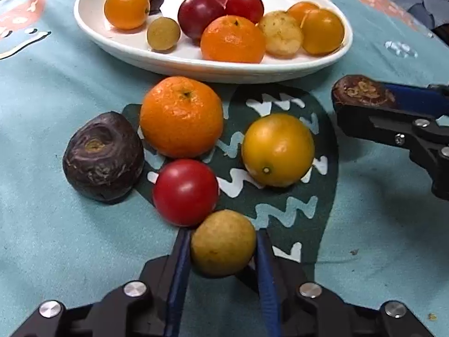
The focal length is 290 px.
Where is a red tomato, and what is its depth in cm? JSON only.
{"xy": [185, 192], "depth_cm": 12.1}
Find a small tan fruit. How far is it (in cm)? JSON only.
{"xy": [224, 248], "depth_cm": 11.0}
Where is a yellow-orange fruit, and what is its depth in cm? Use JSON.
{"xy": [277, 150], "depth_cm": 13.2}
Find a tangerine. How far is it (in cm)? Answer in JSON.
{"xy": [181, 116], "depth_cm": 13.6}
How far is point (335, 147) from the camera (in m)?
0.181
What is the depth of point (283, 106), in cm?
18.9
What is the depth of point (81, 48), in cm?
20.4
